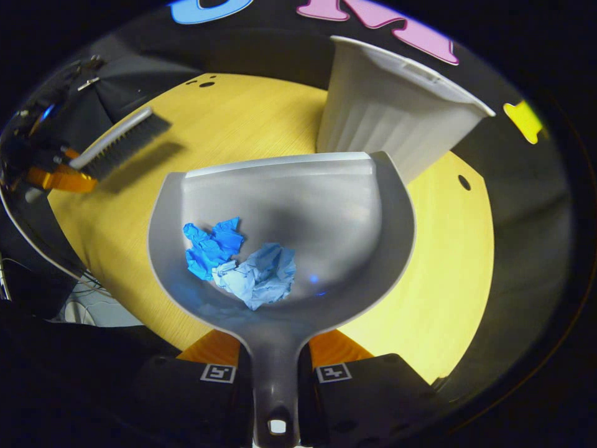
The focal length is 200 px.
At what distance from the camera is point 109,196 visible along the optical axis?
200 mm

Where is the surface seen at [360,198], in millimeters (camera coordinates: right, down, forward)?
(53, -24, 161)

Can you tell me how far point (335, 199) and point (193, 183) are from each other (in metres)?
0.134

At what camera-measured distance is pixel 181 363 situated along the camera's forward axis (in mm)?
53

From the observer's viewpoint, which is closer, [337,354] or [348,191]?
[337,354]

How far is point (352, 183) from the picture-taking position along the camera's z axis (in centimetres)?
16.4

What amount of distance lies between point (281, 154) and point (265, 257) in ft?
0.540

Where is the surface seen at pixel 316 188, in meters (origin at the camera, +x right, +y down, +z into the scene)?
(0.015, -0.034, 0.165)

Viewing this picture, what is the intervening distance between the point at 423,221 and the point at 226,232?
0.745 feet

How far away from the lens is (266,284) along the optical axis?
0.454 ft

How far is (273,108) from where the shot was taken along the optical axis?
296 millimetres

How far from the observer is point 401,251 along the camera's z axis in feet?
0.382

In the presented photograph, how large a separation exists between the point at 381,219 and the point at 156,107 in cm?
52.1

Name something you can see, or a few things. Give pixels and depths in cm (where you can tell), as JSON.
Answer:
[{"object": "broom", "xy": [120, 142]}, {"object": "trash", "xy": [239, 261], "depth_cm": 15.3}, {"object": "dustpan", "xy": [307, 205], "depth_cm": 16.3}]

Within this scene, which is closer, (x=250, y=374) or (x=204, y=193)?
(x=250, y=374)

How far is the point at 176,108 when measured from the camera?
0.294 m

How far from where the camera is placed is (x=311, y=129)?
0.908 ft

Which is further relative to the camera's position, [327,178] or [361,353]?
[327,178]
